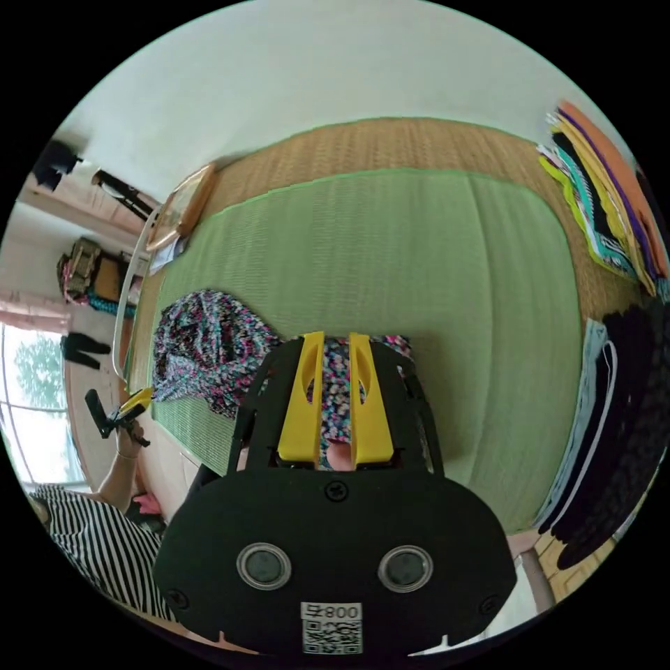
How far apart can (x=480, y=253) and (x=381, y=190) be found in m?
0.214

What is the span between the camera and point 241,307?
369mm

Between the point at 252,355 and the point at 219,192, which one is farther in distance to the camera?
the point at 219,192

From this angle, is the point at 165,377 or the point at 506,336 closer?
the point at 506,336

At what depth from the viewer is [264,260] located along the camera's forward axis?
37.1 centimetres

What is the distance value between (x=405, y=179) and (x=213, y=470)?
74.6 cm

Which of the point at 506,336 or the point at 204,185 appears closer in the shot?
the point at 506,336

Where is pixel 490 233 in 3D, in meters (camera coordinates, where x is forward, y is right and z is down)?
(0.235, 0.253, -0.176)

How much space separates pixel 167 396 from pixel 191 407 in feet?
0.463

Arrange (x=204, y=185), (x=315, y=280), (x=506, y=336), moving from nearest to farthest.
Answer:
(x=506, y=336) → (x=315, y=280) → (x=204, y=185)

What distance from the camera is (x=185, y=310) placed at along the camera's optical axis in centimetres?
41.7

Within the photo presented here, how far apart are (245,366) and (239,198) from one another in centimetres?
47.6

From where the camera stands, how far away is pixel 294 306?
1.103 feet

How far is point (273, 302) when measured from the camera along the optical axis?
35.2 centimetres

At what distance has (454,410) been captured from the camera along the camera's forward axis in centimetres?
23.9

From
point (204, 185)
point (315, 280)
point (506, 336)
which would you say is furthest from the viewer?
point (204, 185)

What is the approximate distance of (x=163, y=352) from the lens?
0.438m

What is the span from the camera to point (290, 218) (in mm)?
362

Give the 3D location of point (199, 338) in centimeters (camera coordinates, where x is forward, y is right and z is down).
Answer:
(38.8, -31.4, -0.6)

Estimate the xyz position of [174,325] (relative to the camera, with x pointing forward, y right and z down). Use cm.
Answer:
(42.3, -43.7, -4.1)

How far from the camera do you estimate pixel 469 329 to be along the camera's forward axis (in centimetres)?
24.2

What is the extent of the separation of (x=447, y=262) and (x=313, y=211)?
273mm

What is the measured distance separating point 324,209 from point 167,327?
0.513 m
